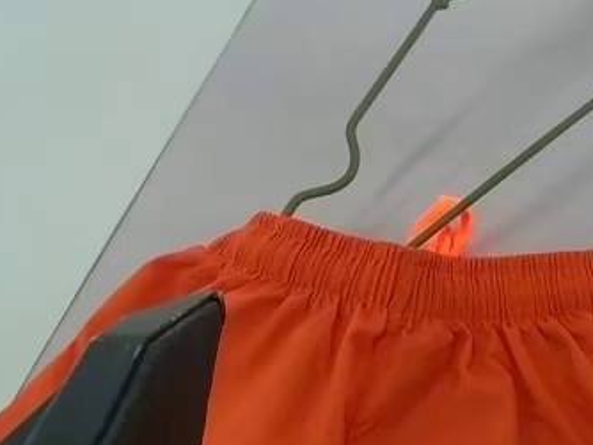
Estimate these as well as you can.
the spot at (503, 66) range from camera: 38.1 centimeters.
the spot at (91, 107) or the spot at (542, 171) farther away: The spot at (91, 107).
distance camera to the spot at (519, 408): 23.1 centimeters.
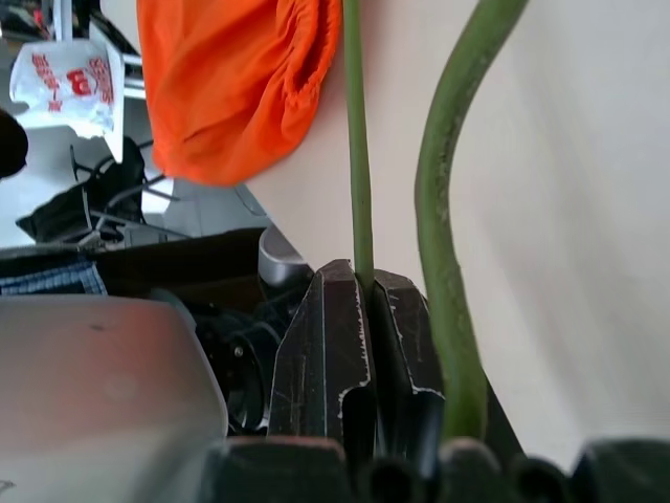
the spot at (120, 417) range from camera: 22.9 centimeters.
the spot at (308, 148) or the spot at (172, 128) farther away: The spot at (172, 128).
distance camera to the spot at (546, 117): 14.0 centimeters.
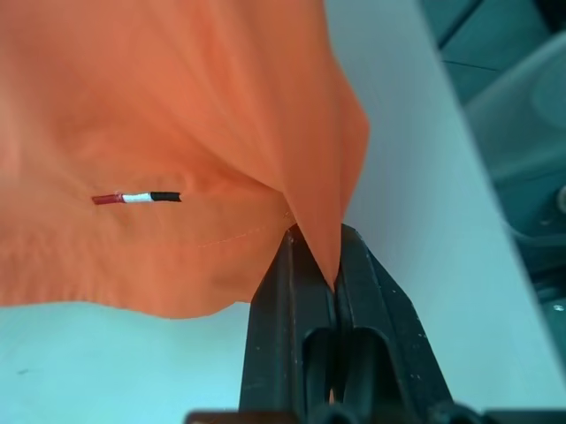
the spot at (39, 272) range from camera: 13.9 centimeters.
the spot at (187, 256) or the spot at (41, 278) farther away: The spot at (41, 278).
distance camera to the spot at (103, 179): 12.2 centimeters.
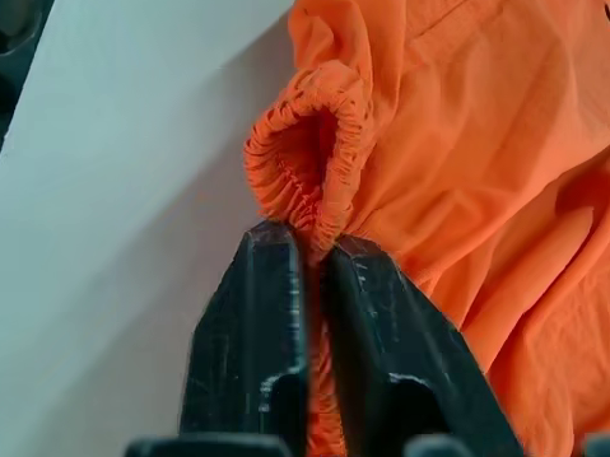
the spot at (562, 359) range from camera: 15.8 centimeters.
distance camera to the spot at (369, 215): 11.2 centimeters.
